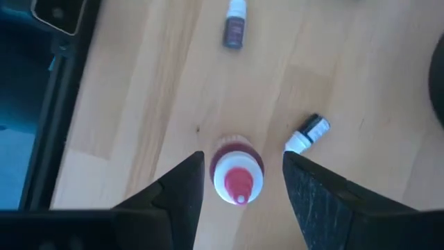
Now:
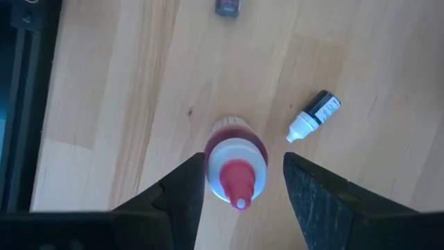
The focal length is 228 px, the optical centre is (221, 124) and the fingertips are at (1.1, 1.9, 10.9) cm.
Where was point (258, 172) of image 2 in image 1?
[256, 179]
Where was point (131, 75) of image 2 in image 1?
[147, 95]
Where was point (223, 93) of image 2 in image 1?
[227, 113]
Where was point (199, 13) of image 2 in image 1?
[209, 45]
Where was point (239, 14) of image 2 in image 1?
[243, 47]
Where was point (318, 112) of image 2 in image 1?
[310, 132]
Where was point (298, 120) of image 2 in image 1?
[293, 138]
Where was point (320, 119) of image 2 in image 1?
[312, 139]
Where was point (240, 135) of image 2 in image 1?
[241, 148]
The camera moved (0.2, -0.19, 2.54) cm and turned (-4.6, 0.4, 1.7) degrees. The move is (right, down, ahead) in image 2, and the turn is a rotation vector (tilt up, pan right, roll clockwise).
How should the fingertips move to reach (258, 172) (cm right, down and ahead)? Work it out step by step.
In image 1: (256, 179)
Lens distortion: small
With the camera's turn undone = (256, 179) rotated by (4.6, -0.4, -1.7) degrees = (255, 159)
Disparity in y = 159 - 172 = -13 px
Pixels from centre = 159 - 124 = 35 px
Depth = (focal length × move down - pixels from centre × move ahead) / disparity = (228 × (-0.19) - 35 × 2.54) / (-13) = (-43.32 - 88.9) / (-13) = -132.22 / (-13) = 10.2 cm
Right of the camera = (x - centre x) × depth / focal length = (258 - 221) × 10.2 / 228 = 1.7 cm
Down from the camera = (y - centre y) × depth / focal length = (172 - 124) × 10.2 / 228 = 2.1 cm
From the fingertips = (right, down, depth) - fingertips = (1.7, 2.1, 10.2) - (1.1, 1.9, 10.9) = (0.6, 0.2, -0.7) cm
Would the fingertips close on that exact spot? yes
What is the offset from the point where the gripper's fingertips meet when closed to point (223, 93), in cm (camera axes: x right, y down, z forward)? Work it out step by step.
In image 1: (227, 113)
Lens distortion: small
With the camera's turn undone = (227, 113) rotated by (4.6, -0.4, -1.7) degrees = (225, 94)
Disparity in x = 225 - 223 = 2 px, too small to triangulate
Estimated depth ≈ 18.7 cm
Right of the camera = (x - centre x) × depth / focal length = (223 - 221) × 18.7 / 228 = 0.2 cm
Down from the camera = (y - centre y) × depth / focal length = (93 - 124) × 18.7 / 228 = -2.5 cm
From the fingertips = (right, down, depth) - fingertips = (0.2, -2.5, 18.7) - (1.1, 1.9, 10.9) = (-0.9, -4.4, 7.8) cm
Would the fingertips close on that exact spot? no
